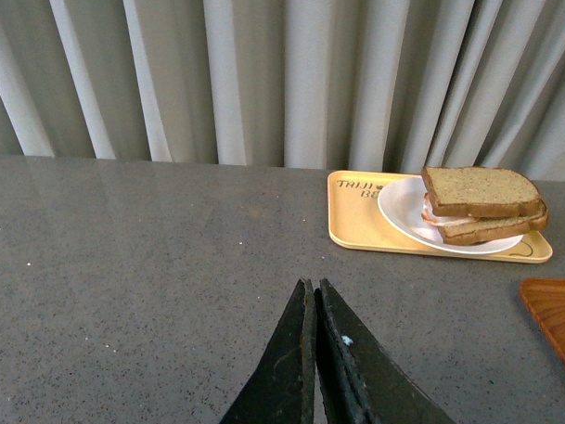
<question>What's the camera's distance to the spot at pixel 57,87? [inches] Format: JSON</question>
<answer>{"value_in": 27.0}</answer>
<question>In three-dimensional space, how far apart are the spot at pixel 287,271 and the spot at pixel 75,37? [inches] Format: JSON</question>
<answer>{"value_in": 19.7}</answer>
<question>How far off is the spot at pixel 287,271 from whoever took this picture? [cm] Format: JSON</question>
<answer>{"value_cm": 46.9}</answer>
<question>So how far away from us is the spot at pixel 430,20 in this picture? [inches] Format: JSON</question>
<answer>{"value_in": 22.8}</answer>
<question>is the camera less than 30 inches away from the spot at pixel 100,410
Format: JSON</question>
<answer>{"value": true}</answer>
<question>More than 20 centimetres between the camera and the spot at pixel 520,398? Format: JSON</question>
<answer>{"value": true}</answer>
